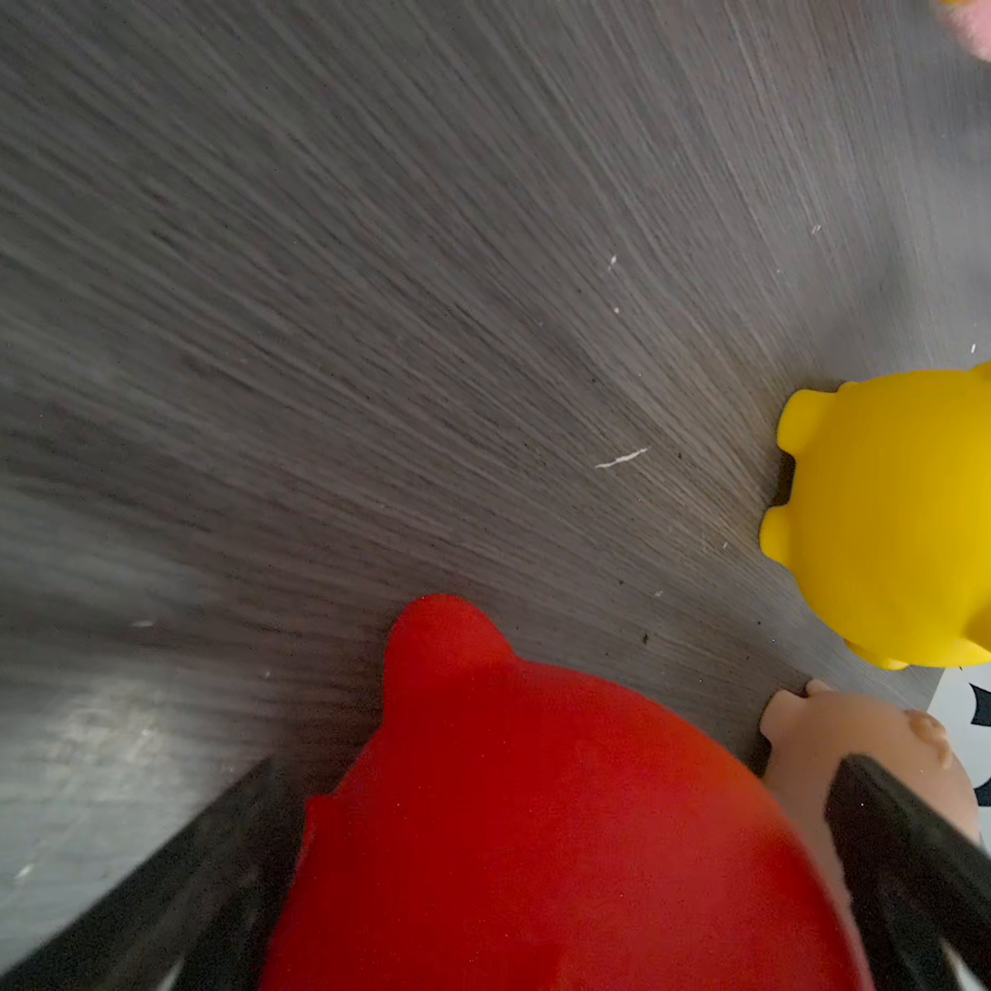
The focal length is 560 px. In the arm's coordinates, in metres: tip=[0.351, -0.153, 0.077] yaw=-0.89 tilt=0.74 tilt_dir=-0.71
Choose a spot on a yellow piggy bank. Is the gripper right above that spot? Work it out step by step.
Yellow piggy bank: pixel (929, 528)
Going straight down, the gripper lands at: (402, 639)
Error right in the picture ≈ 0.164 m
Error up in the picture ≈ -0.002 m
Picture right, in the arm's axes = (cos(yaw), sin(yaw)) = (cos(-0.89), sin(-0.89)) = (0.629, -0.777)
Picture up, in the arm's axes = (-sin(yaw), cos(yaw)) = (0.777, 0.629)
Move = error right · picture right + error up · picture up = 0.164 · (0.629, -0.777) + (-0.002) · (0.777, 0.629) = (0.102, -0.129) m
Goal = tip + move = (0.351, -0.153) + (0.102, -0.129) = (0.453, -0.282) m
Length of the move = √(0.102² + (-0.129)²) = 0.164 m
Lined up (within 0.02 m)? 0.164 ≥ 0.02, so no
